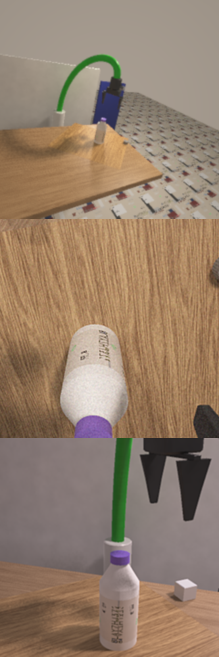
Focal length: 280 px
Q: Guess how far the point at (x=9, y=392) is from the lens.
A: 0.381m.
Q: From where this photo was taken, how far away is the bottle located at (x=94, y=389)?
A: 0.238m.
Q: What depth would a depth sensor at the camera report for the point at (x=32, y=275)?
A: 0.315m.
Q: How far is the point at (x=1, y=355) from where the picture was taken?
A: 0.356m.
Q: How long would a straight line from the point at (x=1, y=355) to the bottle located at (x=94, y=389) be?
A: 0.175m.
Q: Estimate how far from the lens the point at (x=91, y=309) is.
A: 0.335m.
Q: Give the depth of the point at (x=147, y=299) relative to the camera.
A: 0.333m.
